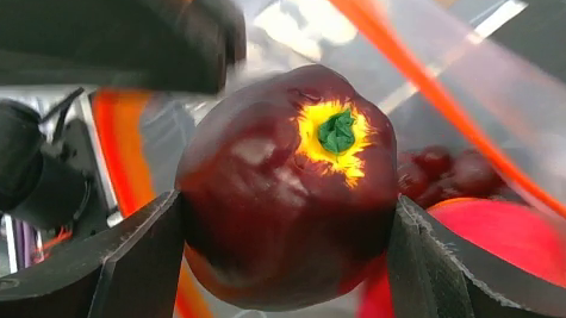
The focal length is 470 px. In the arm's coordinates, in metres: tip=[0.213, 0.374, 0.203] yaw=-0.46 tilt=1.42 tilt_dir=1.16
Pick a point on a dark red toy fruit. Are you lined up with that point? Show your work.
Dark red toy fruit: pixel (290, 180)
Spot straight below the gripper: (285, 209)
Gap right in the image ≈ 0.014 m
Gap up in the image ≈ -0.008 m (measured parallel to the ground, though from here the point appears above the landing spot)
Image right, in the arm's axes = (cos(yaw), sin(yaw)) = (cos(-0.46), sin(-0.46)) = (0.896, -0.444)
Image up, in the arm's axes = (-sin(yaw), cos(yaw)) = (0.444, 0.896)
Move = gap right × image right + gap up × image up = 0.014 × (0.896, -0.444) + (-0.008) × (0.444, 0.896) = (0.009, -0.013) m
Target = tip + move = (0.213, 0.374) + (0.009, -0.013) = (0.222, 0.361) m
Length of the move = √(0.009² + (-0.013)²) = 0.016 m
Lined up (within 0.02 m)? 0.016 < 0.02, so yes
